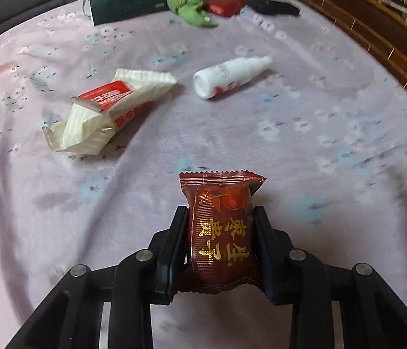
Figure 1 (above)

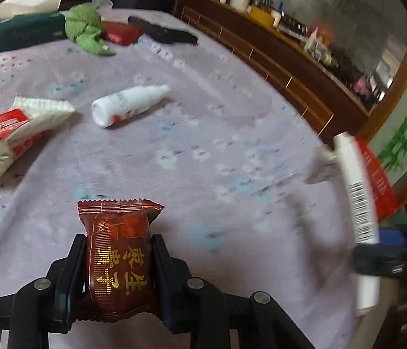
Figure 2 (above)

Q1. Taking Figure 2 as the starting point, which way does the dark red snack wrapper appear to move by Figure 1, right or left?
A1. right

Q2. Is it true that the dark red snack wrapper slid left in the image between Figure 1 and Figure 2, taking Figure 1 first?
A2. yes

